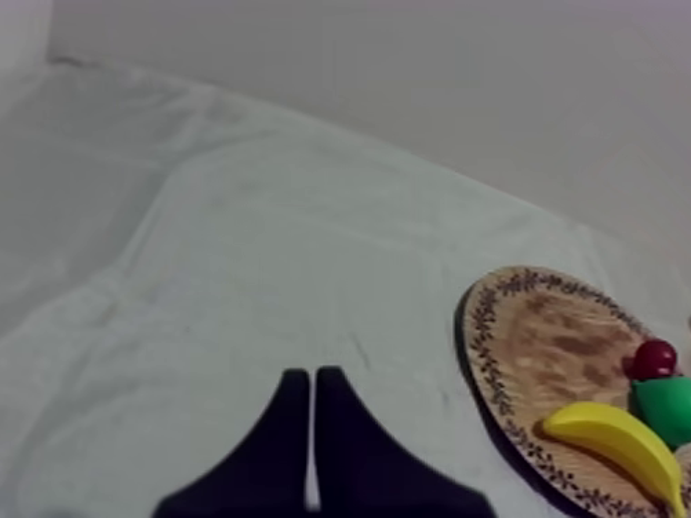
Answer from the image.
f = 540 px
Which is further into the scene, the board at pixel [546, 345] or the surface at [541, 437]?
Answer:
board at pixel [546, 345]
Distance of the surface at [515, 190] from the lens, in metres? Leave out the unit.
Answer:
0.669
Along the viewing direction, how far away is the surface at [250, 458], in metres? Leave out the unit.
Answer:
0.076
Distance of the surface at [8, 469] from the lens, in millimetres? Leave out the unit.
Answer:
238
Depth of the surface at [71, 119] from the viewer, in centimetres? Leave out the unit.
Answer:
50.8
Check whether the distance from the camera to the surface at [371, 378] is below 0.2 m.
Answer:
no
